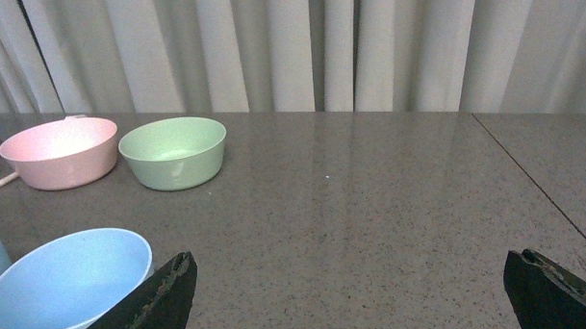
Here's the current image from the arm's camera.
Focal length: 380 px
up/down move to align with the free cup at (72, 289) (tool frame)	4.4 inches down
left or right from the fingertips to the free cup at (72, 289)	left
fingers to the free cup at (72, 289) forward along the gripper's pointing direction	3.6 inches
